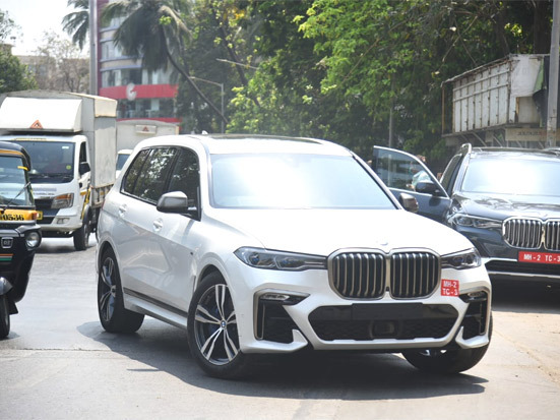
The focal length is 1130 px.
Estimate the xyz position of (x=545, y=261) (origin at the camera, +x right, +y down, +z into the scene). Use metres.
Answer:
(3.05, 0.60, 12.96)

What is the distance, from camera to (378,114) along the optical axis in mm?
33786

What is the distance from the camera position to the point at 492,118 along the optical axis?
967 inches

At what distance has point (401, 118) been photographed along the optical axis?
37026 mm

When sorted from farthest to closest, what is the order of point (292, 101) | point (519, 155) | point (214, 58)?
point (214, 58)
point (292, 101)
point (519, 155)

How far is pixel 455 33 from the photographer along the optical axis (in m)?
29.0

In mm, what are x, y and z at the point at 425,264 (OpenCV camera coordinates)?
(950, 359, 7370)

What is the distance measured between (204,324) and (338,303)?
1.10 metres

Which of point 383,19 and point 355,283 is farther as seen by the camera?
point 383,19

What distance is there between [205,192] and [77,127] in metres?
15.4

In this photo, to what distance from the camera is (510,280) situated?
1316cm

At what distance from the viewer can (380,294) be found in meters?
7.24

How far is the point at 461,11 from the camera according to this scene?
27.1 metres

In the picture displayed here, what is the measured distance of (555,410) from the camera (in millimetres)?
6902

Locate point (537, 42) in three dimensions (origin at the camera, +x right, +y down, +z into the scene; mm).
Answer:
(5835, -3806, 25555)

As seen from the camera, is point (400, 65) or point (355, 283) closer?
point (355, 283)

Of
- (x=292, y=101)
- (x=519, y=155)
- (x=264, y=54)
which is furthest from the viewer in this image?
(x=292, y=101)

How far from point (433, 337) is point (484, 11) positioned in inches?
838

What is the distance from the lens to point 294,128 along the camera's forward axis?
54.2 metres

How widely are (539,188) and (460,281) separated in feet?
22.9

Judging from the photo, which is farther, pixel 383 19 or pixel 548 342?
pixel 383 19

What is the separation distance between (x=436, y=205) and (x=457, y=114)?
14.6 meters

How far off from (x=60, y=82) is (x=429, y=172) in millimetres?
66784
